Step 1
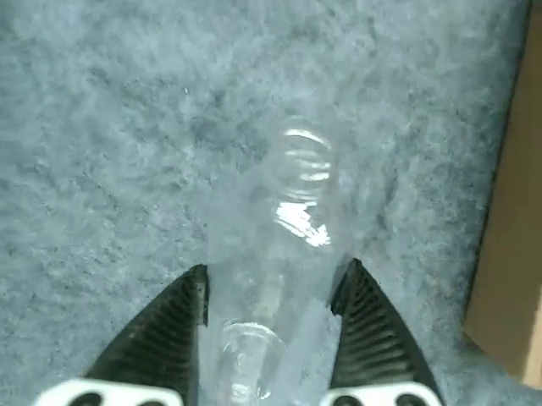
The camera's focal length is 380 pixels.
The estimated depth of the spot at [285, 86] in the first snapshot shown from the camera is 16.0 centimeters.
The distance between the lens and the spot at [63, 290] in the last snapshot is 16.8 centimeters.
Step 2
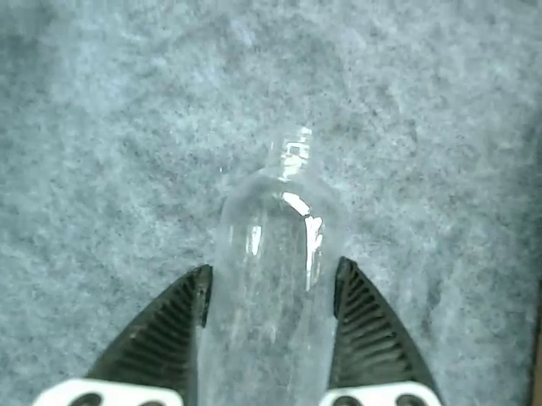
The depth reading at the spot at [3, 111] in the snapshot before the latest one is 15.6 centimeters.
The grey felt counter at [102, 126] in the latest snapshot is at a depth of 14.5 centimeters.
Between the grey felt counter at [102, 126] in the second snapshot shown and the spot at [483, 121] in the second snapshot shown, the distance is 15.3 centimeters.
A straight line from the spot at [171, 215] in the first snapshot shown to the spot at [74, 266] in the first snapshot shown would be 4.8 centimeters long.
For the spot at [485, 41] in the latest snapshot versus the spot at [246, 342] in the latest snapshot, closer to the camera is the spot at [246, 342] in the latest snapshot.
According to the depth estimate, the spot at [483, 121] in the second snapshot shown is 15.9 centimeters from the camera.
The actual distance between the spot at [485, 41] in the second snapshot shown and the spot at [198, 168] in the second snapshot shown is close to 13.3 centimeters.
